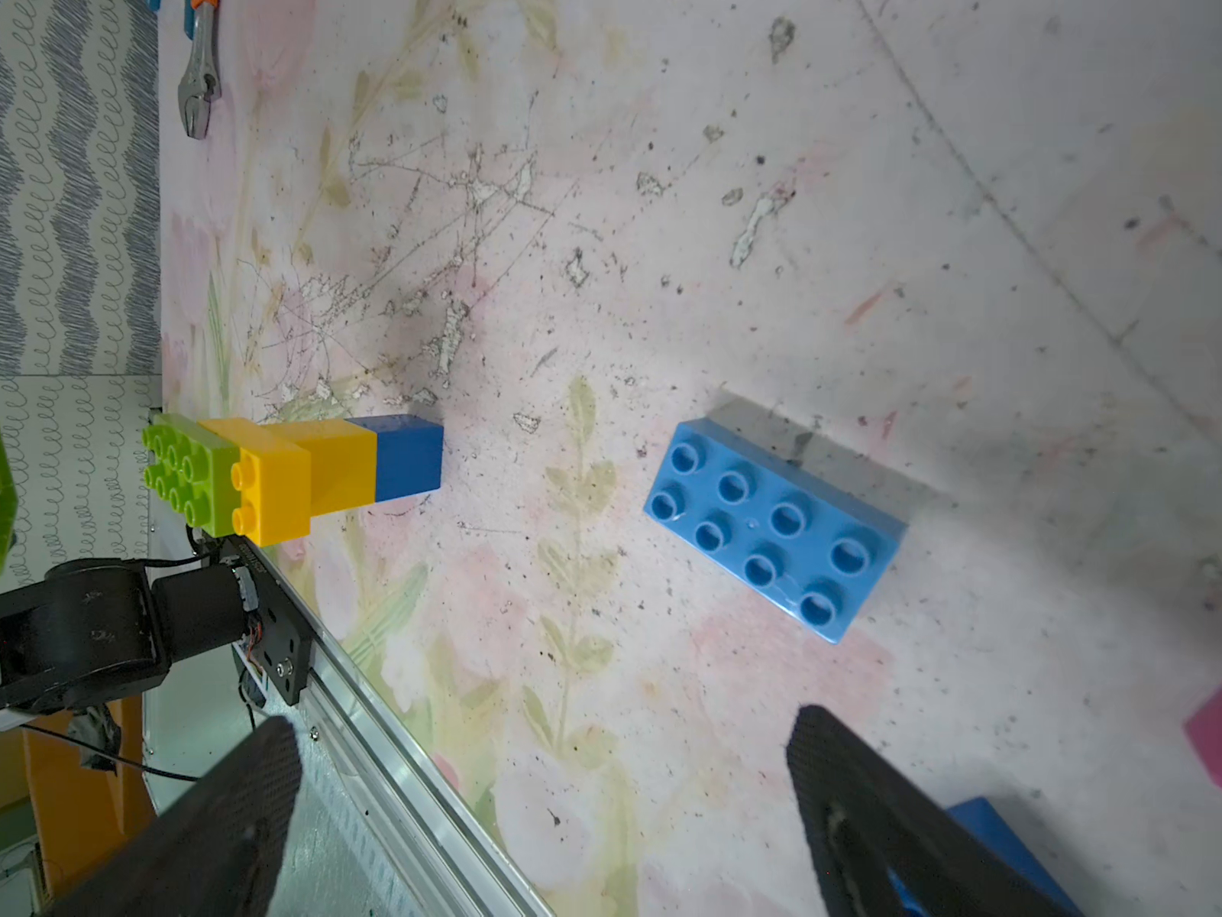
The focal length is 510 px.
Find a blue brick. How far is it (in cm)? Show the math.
Pixel: (812, 545)
Edge pixels: (738, 578), (798, 468)
Apparent size = √((798 − 738)² + (578 − 468)²) = 125 px
True size ≈ 3.3 cm
Distance from the camera = focal length × true size / apparent size = 510 × 3.3 / 125 = 13.5 cm
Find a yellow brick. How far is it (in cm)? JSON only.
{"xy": [272, 469], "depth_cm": 18.6}
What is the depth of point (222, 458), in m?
0.187
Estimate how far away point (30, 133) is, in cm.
46.3
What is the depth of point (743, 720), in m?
0.175
